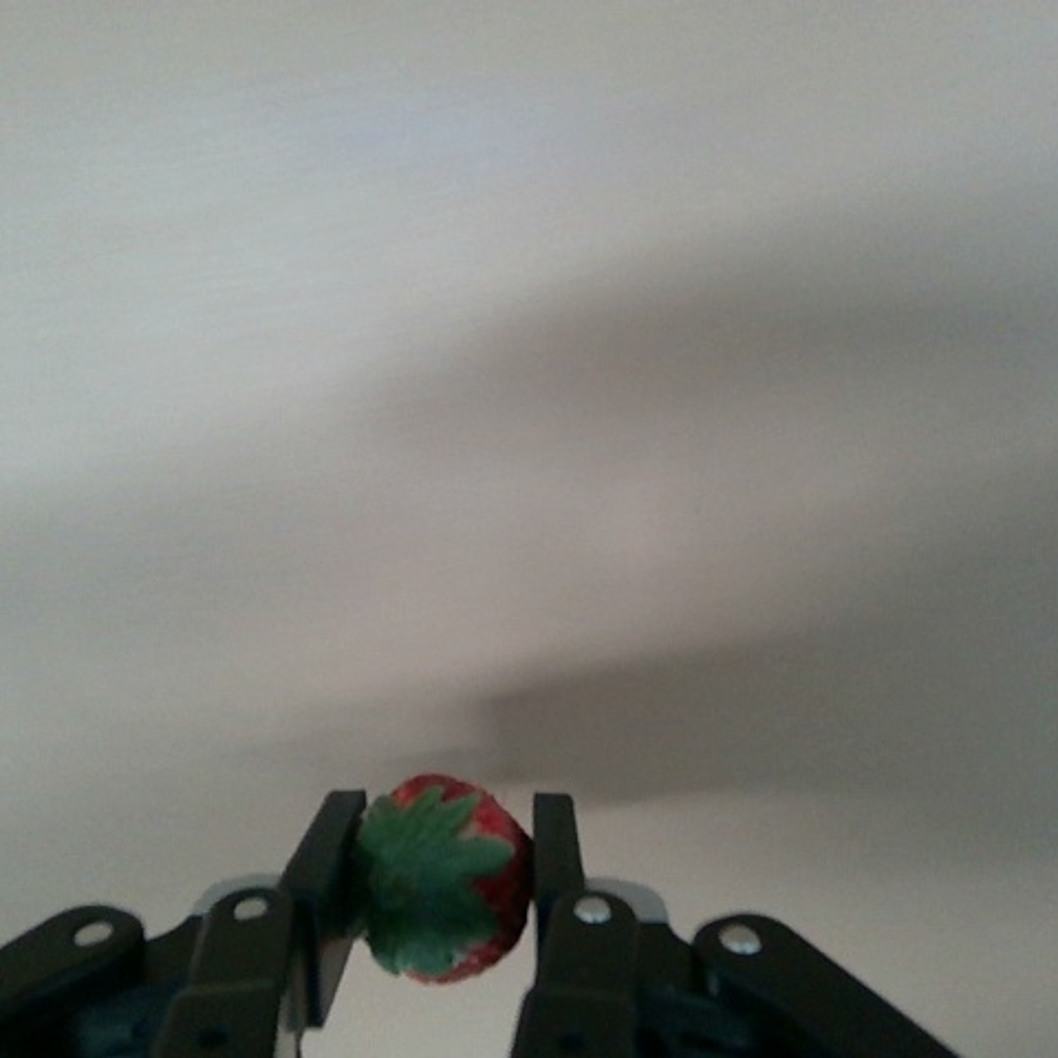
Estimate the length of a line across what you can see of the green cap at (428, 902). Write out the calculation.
Physical size ≈ 2.9 cm
Edges: (421, 975), (440, 787)
Size in the image = √((440 − 421)² + (975 − 787)²) = 189 px
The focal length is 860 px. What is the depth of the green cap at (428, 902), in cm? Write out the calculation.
Depth = focal length × physical size ÷ size in the image = 860 × 2.9 ÷ 189 = 13.2 cm
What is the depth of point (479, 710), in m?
0.191
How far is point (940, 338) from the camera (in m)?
0.158
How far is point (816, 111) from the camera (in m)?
0.150
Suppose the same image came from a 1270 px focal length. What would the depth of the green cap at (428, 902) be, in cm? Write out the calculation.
Depth = focal length × physical size ÷ size in the image = 1270 × 2.9 ÷ 189 = 19.5 cm
